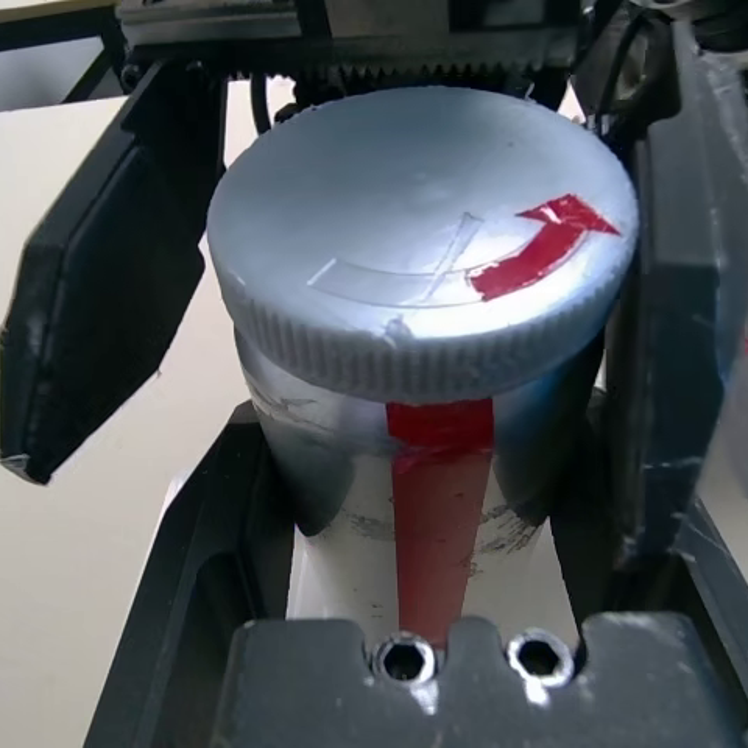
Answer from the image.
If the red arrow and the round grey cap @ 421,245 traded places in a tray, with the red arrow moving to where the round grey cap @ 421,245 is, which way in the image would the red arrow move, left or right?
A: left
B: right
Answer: A: left
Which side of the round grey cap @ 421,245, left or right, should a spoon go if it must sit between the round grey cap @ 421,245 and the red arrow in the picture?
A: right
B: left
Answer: A: right
